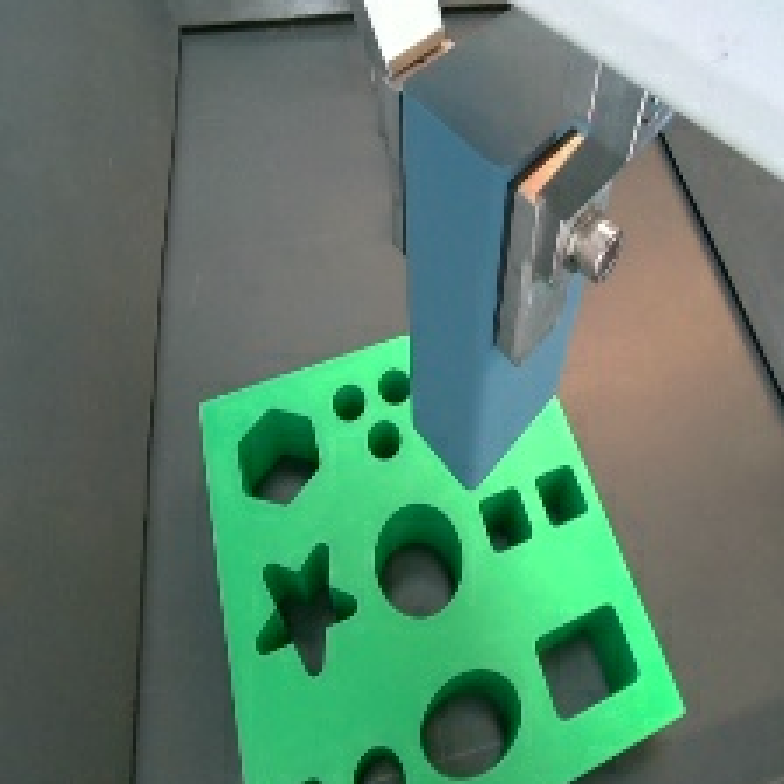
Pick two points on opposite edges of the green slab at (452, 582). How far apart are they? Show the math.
True span ≈ 23.2 cm
Edge pixels: (226, 610), (622, 562)
Span in pixels = √((622 − 226)² + (610 − 562)²) = 399 px
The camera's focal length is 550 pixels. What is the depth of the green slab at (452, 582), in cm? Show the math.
Depth = focal length × true span / span in pixels = 550 × 23.2 / 399 = 32.0 cm
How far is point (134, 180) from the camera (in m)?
0.463
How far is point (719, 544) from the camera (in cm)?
39.5
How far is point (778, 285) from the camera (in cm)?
46.7
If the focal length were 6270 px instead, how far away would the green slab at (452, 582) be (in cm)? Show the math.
Depth = focal length × true span / span in pixels = 6270 × 23.2 / 399 = 364.6 cm
